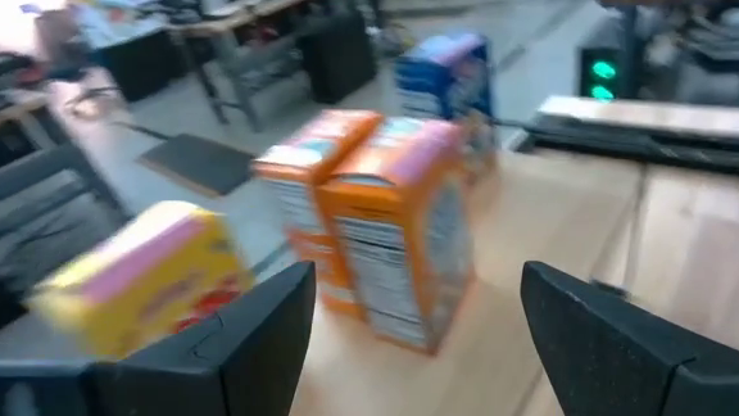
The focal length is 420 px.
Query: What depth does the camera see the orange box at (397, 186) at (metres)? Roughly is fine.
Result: 0.18 metres
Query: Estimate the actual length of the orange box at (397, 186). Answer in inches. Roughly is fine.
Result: 5 inches
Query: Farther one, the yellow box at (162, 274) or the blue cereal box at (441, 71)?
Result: the blue cereal box
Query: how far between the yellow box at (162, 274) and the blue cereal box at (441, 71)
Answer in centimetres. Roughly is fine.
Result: 22 centimetres
